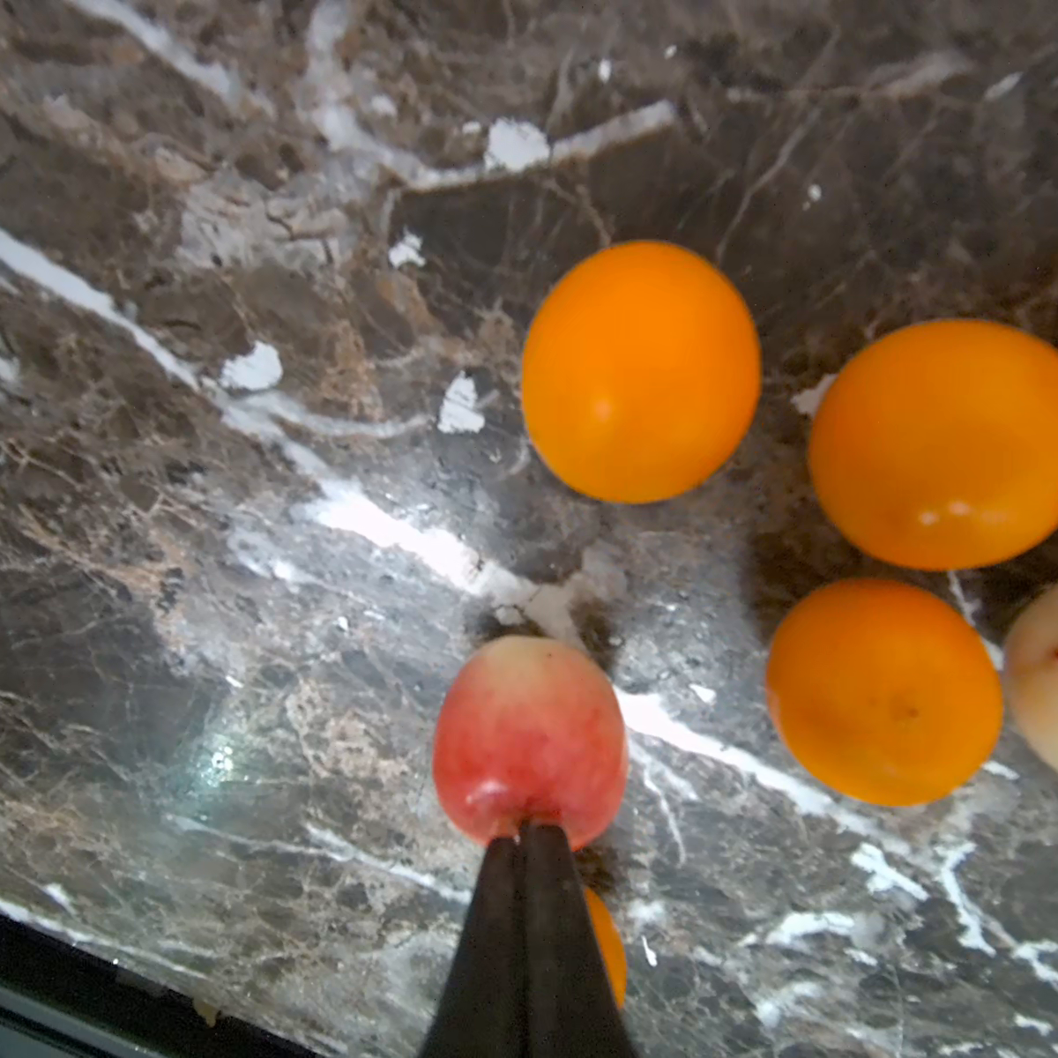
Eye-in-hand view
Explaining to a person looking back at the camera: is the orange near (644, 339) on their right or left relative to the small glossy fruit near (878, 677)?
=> right
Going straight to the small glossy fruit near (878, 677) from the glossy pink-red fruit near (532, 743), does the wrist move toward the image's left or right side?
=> right
